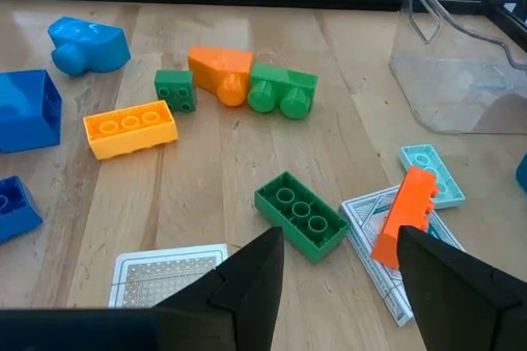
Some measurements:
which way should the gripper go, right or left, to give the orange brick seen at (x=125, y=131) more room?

Right

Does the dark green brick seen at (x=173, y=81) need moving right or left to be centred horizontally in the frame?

Right

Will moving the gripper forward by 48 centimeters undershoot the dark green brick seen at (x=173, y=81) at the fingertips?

No

